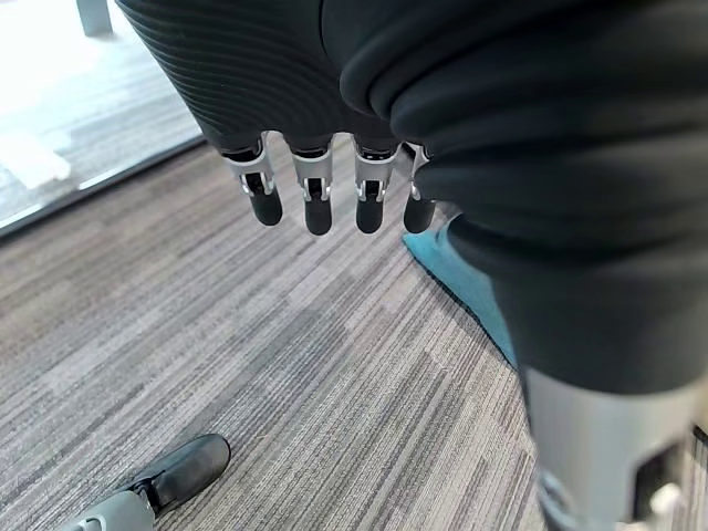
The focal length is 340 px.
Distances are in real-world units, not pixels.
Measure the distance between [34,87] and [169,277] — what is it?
1.810 feet

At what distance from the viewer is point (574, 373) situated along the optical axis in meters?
0.064

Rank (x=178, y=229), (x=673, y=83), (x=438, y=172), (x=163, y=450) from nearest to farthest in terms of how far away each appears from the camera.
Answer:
(x=673, y=83)
(x=438, y=172)
(x=163, y=450)
(x=178, y=229)

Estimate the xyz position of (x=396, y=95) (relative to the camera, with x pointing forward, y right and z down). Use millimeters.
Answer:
(64, 6, -35)

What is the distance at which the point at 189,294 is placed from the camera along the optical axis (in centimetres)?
61.7

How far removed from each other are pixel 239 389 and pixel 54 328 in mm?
298

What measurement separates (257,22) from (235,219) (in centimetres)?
69.3

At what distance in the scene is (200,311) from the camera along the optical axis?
611mm

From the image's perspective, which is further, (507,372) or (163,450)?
(507,372)

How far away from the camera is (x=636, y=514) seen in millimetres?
69

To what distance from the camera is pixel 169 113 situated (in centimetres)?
79.6

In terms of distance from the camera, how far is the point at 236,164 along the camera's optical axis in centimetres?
13.4

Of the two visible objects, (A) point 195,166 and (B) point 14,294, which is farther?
(A) point 195,166

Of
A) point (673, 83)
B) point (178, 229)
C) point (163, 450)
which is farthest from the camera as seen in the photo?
point (178, 229)

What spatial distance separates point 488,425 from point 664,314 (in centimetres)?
70.2

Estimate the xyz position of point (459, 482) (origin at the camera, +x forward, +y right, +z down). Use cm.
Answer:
(61.0, 17.2, 34.7)

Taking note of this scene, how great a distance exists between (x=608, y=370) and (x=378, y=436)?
1.966ft

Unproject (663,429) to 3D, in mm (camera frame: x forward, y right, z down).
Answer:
(62, 54, 26)

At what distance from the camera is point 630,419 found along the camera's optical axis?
0.062 metres

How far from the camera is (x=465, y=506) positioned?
1.945ft

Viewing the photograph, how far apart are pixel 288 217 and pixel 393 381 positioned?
41.1 cm

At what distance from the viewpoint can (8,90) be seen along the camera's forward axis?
71.1 cm

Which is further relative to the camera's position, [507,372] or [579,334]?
[507,372]
